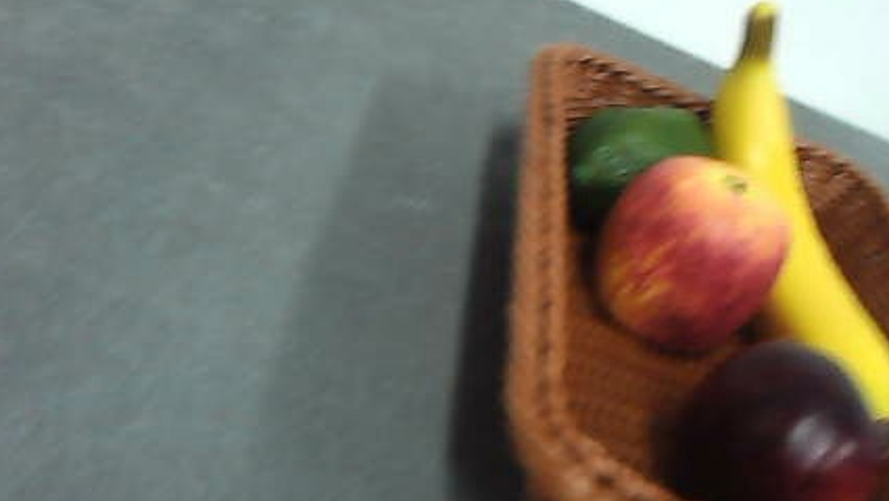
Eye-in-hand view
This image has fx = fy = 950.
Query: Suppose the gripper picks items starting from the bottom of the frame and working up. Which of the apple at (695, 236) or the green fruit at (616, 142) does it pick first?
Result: The apple
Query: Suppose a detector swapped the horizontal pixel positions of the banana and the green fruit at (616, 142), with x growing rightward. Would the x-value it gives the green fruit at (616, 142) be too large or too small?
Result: Too large
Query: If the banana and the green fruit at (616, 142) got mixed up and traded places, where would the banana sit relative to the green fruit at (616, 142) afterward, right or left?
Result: Left
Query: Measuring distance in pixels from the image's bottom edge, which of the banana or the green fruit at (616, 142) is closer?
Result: The banana
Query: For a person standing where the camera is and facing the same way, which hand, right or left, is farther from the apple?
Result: Left
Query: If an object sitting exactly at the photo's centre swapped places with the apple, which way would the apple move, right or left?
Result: Left
